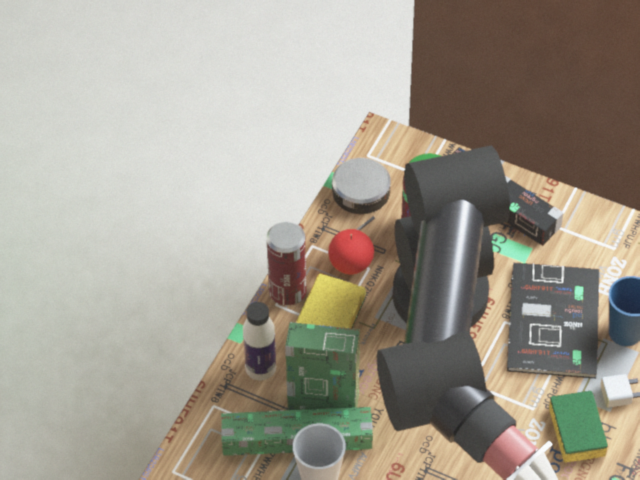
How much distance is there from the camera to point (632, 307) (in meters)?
2.784

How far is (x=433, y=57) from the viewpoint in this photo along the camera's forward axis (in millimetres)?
3164

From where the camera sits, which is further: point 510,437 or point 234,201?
point 234,201

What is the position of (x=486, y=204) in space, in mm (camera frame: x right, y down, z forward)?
(211, -45, 2547)

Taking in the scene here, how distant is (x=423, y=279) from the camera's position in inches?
98.23

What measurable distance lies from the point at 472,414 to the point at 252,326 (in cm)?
38.6

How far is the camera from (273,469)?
105.03 inches

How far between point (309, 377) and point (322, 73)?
1460 mm

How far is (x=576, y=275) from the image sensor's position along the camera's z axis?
9.319ft

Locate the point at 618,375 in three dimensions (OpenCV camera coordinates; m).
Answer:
(0.405, 0.184, 2.726)

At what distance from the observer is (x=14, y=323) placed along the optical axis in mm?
3651

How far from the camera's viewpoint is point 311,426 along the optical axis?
2.613 metres

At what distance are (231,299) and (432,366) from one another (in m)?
1.301

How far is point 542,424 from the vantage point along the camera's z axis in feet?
8.880

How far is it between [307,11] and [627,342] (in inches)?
60.48

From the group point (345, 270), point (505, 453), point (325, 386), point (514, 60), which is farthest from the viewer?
point (514, 60)
